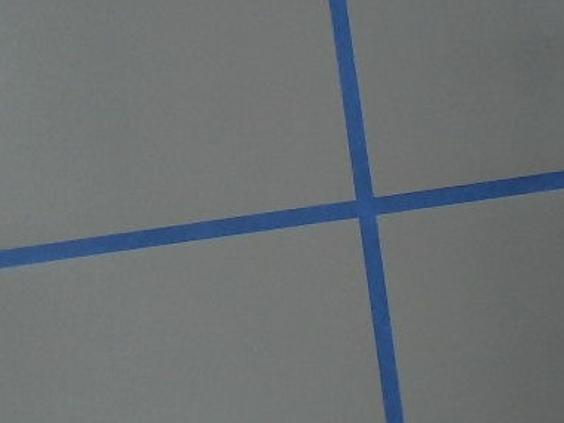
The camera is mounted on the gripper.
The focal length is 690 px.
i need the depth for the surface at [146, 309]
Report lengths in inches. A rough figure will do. 17 inches.
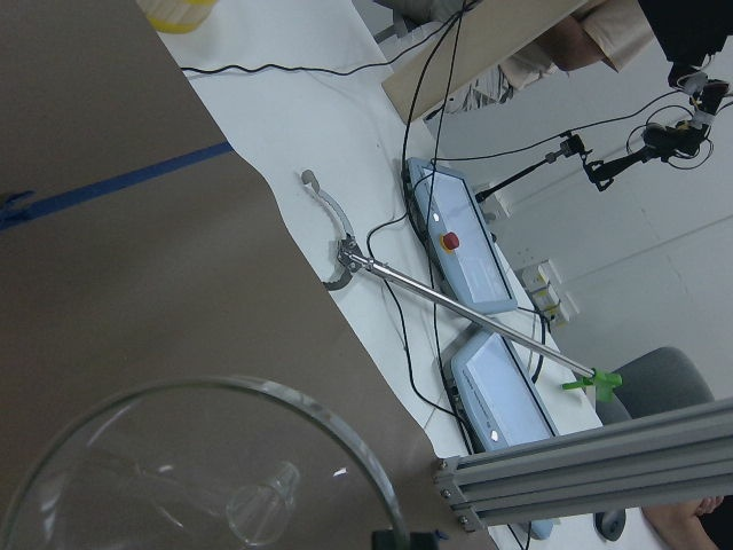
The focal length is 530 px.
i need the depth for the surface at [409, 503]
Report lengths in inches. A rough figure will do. 19 inches.
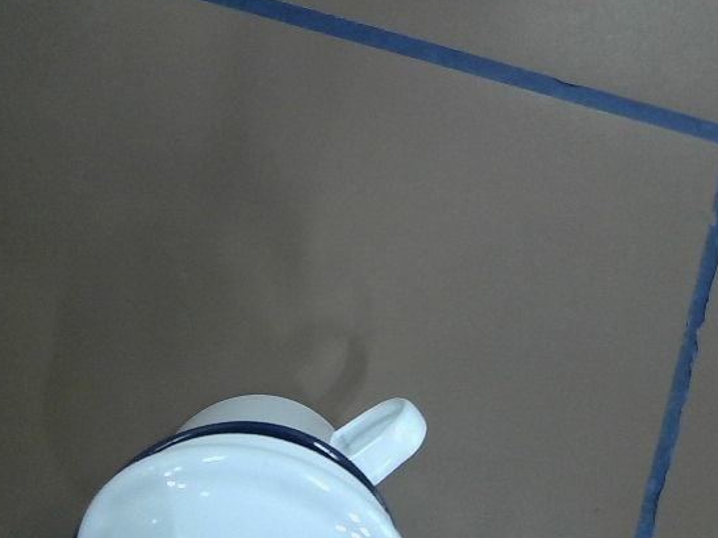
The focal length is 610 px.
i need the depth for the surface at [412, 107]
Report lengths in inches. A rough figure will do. 12 inches.
